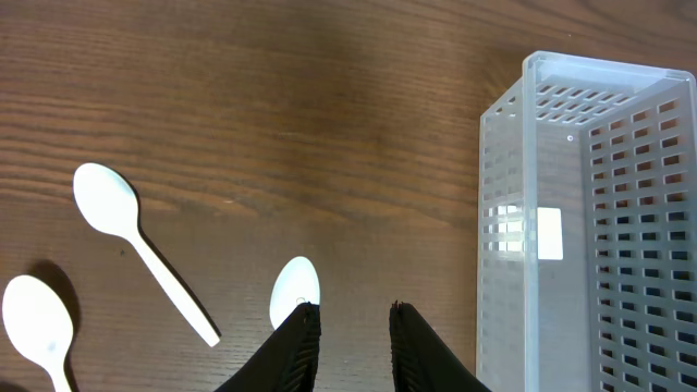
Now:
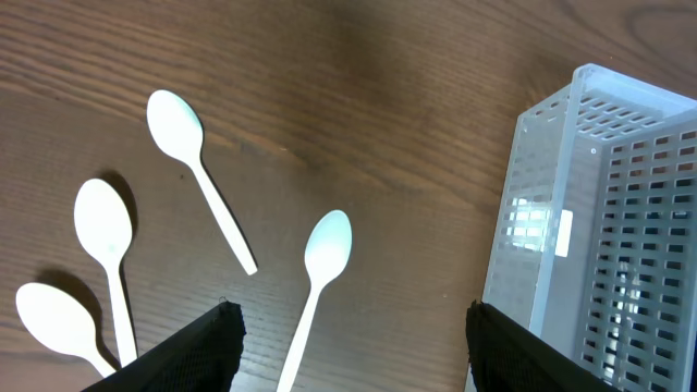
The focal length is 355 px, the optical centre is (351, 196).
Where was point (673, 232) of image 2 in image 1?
[671, 217]
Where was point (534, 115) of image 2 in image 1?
[495, 114]
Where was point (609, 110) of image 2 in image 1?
[574, 94]
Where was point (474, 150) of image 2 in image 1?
[438, 162]
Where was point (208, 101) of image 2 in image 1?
[139, 166]
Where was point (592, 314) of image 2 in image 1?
[603, 318]
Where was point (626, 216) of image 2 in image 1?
[618, 204]
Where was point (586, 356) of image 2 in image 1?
[605, 368]
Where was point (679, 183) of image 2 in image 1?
[666, 161]
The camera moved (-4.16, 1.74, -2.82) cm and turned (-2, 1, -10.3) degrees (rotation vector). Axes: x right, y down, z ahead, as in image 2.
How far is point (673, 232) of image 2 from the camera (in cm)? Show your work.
Same point in image 1: (671, 217)
Lens distortion: small
Corrected for the turn = (671, 217) rotated by (2, -1, 10.3) degrees = (651, 260)
Disparity in y = 260 - 232 = 28 px
Pixels from centre = 260 - 196 = 64 px
Depth = (focal length * move down - pixels from centre * move ahead) / disparity = (355 * 1.74 - 64 * (-2.82)) / 28 = (617.7 - (-180.48)) / 28 = 798.18 / 28 = 28.5 cm
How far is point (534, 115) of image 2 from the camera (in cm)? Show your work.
Same point in image 1: (495, 114)
Lens distortion: small
Corrected for the turn = (495, 114) rotated by (2, -1, 10.3) degrees = (502, 128)
Disparity in x = 502 - 534 = -32 px
Pixels from centre = 502 - 351 = 151 px
Depth = (focal length * move right - pixels from centre * move ahead) / disparity = (355 * (-4.16) - 151 * (-2.82)) / (-32) = (-1476.8 - (-425.82)) / (-32) = -1050.98 / (-32) = 32.8 cm
